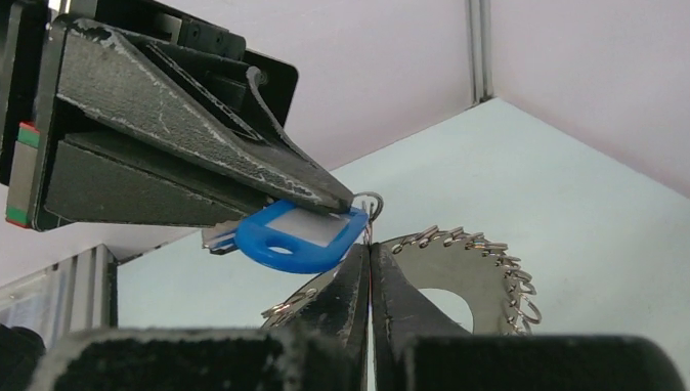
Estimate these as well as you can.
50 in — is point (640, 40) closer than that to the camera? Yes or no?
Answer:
Yes.
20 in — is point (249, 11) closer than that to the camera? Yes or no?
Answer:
No.
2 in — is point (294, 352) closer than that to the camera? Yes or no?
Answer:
Yes.
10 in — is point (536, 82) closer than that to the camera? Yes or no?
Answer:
No.
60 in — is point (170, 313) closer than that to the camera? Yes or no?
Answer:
Yes.
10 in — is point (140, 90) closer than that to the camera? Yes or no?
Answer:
Yes.
